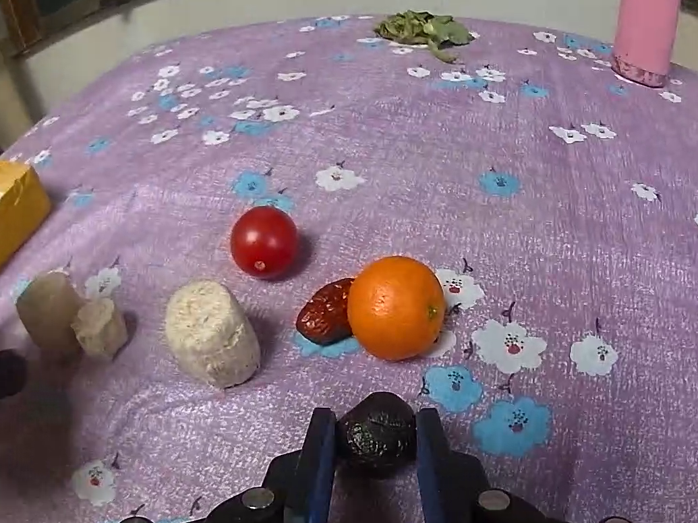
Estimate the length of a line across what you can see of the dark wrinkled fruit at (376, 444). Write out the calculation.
Physical span ≈ 2.6 cm
Opposite edges: (376, 392), (376, 478)
Span in pixels = 478 - 392 = 86 px
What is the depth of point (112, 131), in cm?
31.7
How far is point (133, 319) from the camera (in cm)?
16.8
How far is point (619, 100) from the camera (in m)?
0.28
